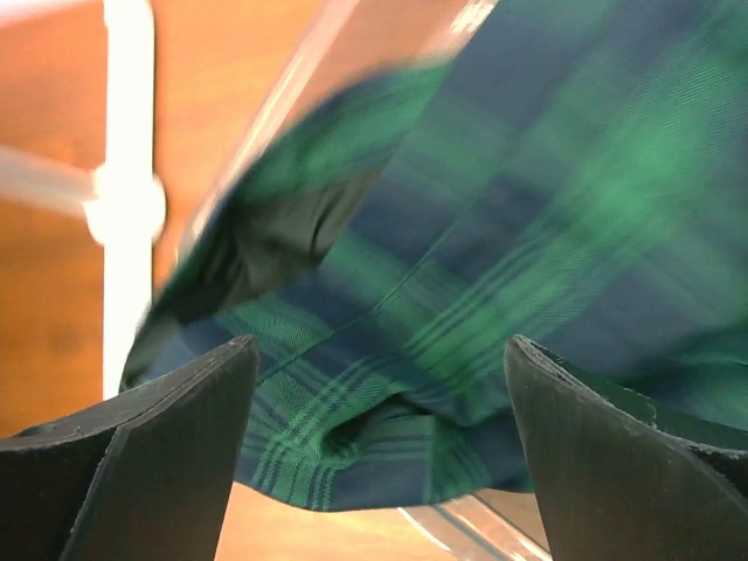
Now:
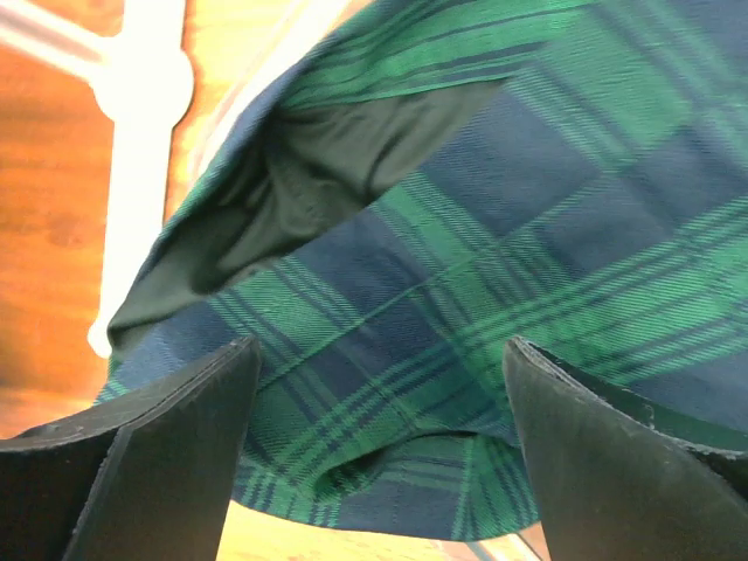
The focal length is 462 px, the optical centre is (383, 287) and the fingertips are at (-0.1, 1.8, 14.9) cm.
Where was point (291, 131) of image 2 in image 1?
[251, 216]
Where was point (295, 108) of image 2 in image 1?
[251, 202]
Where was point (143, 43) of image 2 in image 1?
[122, 171]
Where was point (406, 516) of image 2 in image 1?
[387, 483]
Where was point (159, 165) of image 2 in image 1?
[144, 278]
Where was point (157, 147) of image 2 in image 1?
[140, 262]
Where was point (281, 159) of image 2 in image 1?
[246, 245]
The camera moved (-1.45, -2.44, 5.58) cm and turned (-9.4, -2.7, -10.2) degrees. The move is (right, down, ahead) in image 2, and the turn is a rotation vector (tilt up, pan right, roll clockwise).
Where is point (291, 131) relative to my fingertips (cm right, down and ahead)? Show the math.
In image 1: (251, 216)
Lens distortion: too large to triangulate
Depth by eye ≈ 22.5 cm
Right of the camera = (x - centre x) * depth / focal length = (291 - 383) * 22.5 / 462 = -4.5 cm
Down from the camera = (y - centre y) * depth / focal length = (131 - 287) * 22.5 / 462 = -7.6 cm
Offset = (right, down, depth) - fingertips = (-4.5, -7.6, 22.5) - (-0.1, 1.8, 14.9) = (-4.4, -9.4, 7.6) cm
If I closed now, would that point be between the fingertips? no
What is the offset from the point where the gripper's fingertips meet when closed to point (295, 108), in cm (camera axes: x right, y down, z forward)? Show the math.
In image 1: (251, 202)
Lens distortion: small
With the camera's turn undone = (251, 202) rotated by (9.4, 2.7, 10.2) degrees = (293, 101)
Disparity in y = 101 - 108 = -7 px, too small to triangulate
Depth by eye ≈ 22.0 cm
Right of the camera = (x - centre x) * depth / focal length = (295 - 383) * 22.0 / 462 = -4.2 cm
Down from the camera = (y - centre y) * depth / focal length = (108 - 287) * 22.0 / 462 = -8.5 cm
Offset = (right, down, depth) - fingertips = (-4.2, -8.5, 22.0) - (-0.1, 1.8, 14.9) = (-4.1, -10.3, 7.1) cm
If I closed now, would that point be between the fingertips? no
